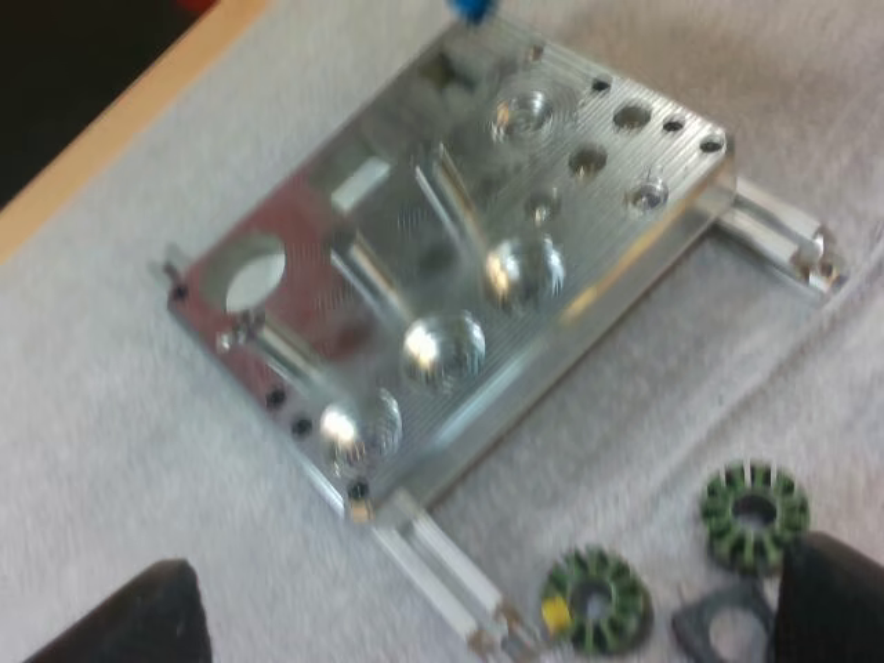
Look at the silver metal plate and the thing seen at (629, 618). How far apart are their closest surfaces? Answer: 66 millimeters
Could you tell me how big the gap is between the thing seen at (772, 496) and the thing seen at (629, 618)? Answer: 29 millimeters
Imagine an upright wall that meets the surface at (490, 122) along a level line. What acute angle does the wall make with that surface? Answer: 89°
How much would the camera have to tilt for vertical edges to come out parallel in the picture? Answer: 56°
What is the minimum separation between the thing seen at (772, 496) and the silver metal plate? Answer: 86 millimeters
